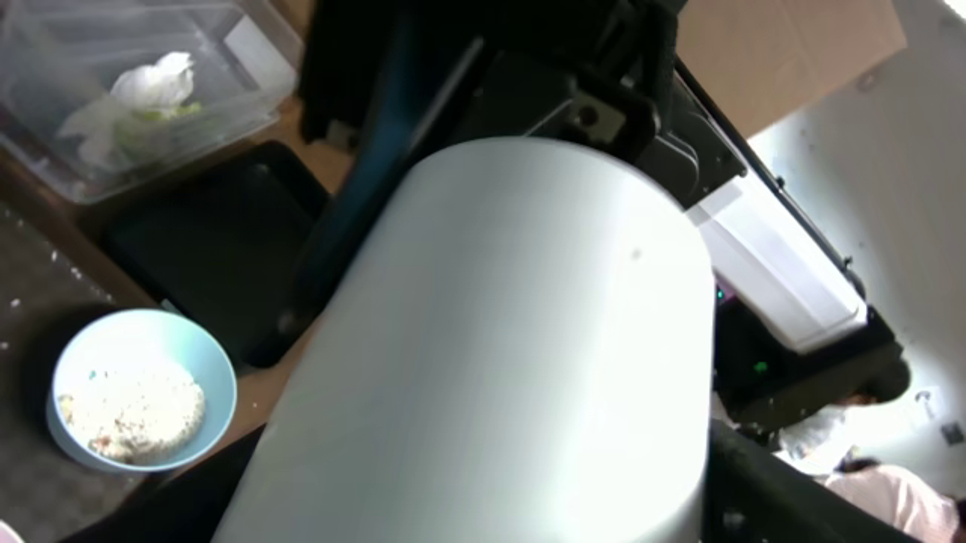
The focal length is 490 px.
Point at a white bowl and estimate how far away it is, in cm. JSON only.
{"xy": [139, 337], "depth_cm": 37.4}
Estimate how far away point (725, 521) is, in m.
0.080
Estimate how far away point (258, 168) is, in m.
0.611
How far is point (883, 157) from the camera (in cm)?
208.6
